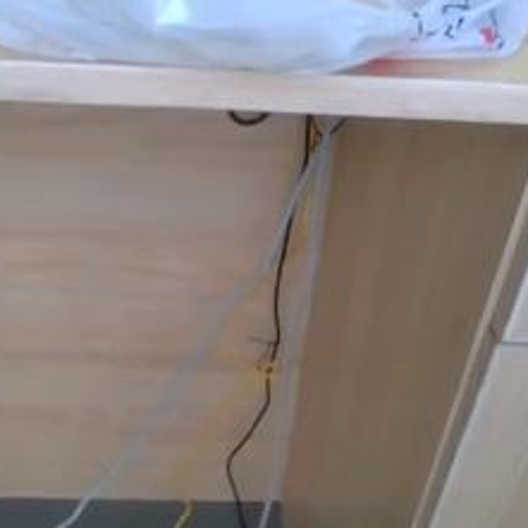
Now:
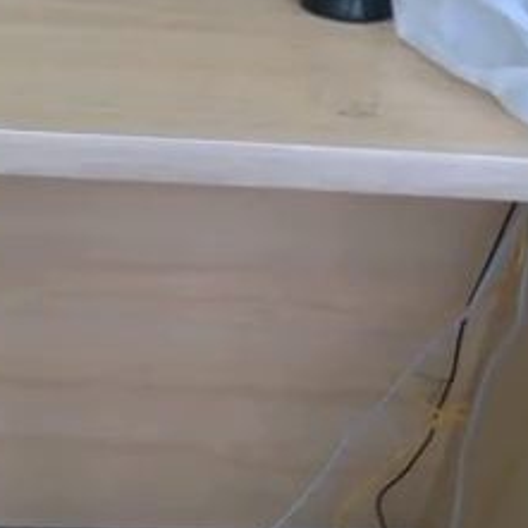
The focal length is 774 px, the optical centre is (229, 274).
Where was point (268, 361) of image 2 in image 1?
[98, 325]
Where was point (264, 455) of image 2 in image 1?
[111, 419]
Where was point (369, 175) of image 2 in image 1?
out of view
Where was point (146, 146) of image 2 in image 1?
out of view
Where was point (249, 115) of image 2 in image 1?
out of view
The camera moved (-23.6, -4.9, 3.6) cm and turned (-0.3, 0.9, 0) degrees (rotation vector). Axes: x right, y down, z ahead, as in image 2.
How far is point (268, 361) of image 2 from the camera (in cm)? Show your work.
Match in image 1: (98, 325)
Lens distortion: small
Without the rotation = (98, 325) rotated by (0.3, -0.9, 0) degrees = (86, 321)
Disparity in x = 86 − 268 = -182 px
Pixels from centre = 86 − 229 = -143 px
Depth = (focal length × move right − pixels from centre × move ahead) ÷ disparity = (774 × (-23.6) − (-143) × 3.6) ÷ (-182) = (-18266.4 − (-514.8)) ÷ (-182) = -17751.6 ÷ (-182) = 97.5 cm
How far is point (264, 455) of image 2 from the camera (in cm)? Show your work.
Match in image 1: (111, 419)
Lens distortion: small
Without the rotation = (111, 419) rotated by (0.3, -0.9, 0) degrees = (99, 415)
Disparity in x = 99 − 264 = -165 px
Pixels from centre = 99 − 229 = -130 px
Depth = (focal length × move right − pixels from centre × move ahead) ÷ disparity = (774 × (-23.6) − (-130) × 3.6) ÷ (-165) = (-18266.4 − (-468)) ÷ (-165) = -17798.4 ÷ (-165) = 107.9 cm
